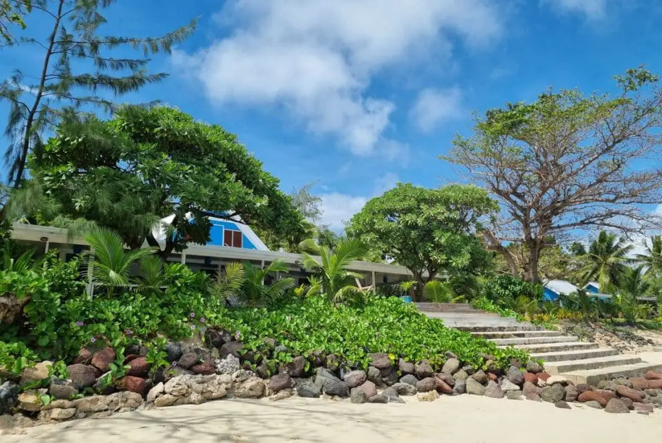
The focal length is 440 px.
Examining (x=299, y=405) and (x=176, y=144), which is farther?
(x=176, y=144)

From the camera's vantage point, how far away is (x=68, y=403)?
190 inches

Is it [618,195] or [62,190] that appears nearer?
[62,190]

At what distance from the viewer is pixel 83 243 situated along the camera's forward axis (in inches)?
455

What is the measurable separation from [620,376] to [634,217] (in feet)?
36.8

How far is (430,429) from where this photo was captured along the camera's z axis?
16.9 ft

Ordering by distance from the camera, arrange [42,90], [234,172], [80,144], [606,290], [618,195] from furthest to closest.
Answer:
1. [606,290]
2. [618,195]
3. [234,172]
4. [80,144]
5. [42,90]

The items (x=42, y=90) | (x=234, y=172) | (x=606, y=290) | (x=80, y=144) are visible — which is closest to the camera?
(x=42, y=90)

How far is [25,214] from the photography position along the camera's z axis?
6445 mm

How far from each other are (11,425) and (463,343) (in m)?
7.23

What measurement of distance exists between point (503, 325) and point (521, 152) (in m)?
8.81

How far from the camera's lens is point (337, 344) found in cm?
755

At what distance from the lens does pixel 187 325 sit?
686cm

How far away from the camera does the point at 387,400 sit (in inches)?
258

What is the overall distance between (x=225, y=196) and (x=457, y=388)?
5405 mm

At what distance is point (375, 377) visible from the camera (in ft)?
23.6

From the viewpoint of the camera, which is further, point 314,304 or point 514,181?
point 514,181

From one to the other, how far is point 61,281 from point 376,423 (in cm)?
491

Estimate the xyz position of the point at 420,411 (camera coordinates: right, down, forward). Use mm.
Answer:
(1239, 2625, 6109)

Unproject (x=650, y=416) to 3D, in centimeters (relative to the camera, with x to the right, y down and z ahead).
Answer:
(463, 283, 639)

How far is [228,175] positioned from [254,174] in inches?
35.8

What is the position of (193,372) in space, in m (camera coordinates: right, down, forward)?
(-1.94, 2.13, 6.23)

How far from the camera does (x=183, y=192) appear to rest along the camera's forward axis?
8.27 metres
